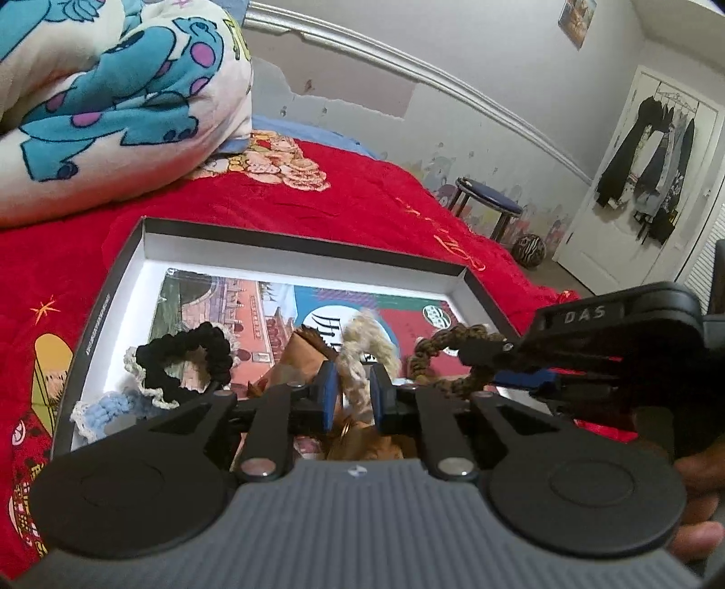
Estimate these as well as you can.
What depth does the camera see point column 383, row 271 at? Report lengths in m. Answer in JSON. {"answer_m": 0.323}
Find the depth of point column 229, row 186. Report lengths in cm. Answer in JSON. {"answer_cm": 40.9}
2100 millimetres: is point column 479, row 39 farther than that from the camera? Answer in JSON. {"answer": false}
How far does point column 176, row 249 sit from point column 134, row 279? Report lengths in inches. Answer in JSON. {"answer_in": 1.8}
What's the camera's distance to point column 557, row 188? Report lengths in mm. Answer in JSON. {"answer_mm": 2093}
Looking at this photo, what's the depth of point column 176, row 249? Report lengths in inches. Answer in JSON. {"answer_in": 9.7}
